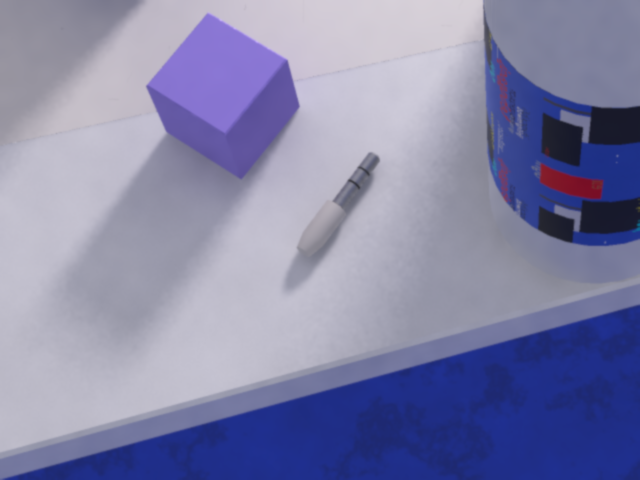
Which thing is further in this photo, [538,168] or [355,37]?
[355,37]

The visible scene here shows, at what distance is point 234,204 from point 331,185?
0.044 m

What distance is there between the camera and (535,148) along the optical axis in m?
0.550

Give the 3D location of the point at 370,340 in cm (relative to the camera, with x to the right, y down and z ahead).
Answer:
(2.1, 4.2, 64.4)

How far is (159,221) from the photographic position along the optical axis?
67.8 centimetres

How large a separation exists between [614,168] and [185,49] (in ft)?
0.683

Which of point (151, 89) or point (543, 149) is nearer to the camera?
point (543, 149)

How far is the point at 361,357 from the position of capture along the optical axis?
64.3 centimetres

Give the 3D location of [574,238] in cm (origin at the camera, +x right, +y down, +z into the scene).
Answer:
(10.0, -0.1, 60.4)

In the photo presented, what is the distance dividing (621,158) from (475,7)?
0.615 ft

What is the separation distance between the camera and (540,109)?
1.710ft

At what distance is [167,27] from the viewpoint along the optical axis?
71.7 centimetres

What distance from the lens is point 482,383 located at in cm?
154.6

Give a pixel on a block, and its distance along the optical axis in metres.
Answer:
(224, 95), 0.649 metres

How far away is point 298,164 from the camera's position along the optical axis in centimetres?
68.1

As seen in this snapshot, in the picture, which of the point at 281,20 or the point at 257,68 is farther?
the point at 281,20

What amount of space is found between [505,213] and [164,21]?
7.73 inches

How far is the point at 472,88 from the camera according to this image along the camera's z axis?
0.687 meters
